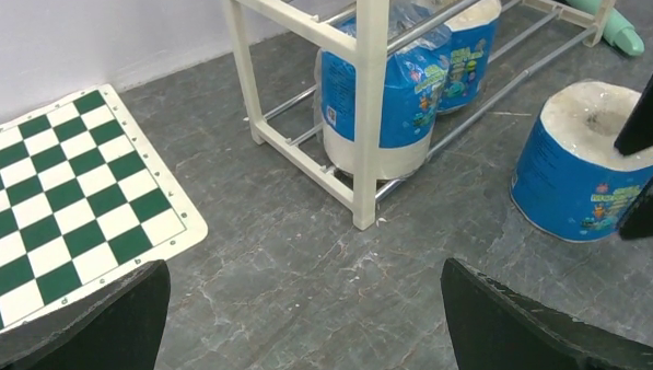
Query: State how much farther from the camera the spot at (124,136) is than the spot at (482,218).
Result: Estimated 10.5 cm.
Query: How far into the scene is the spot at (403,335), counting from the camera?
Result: Depth: 39.5 cm.
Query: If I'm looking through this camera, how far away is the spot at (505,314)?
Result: Maybe 10.1 cm.
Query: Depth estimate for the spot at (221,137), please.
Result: 57.2 cm, roughly.
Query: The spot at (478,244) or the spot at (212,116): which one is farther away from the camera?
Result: The spot at (212,116), it's more distant.
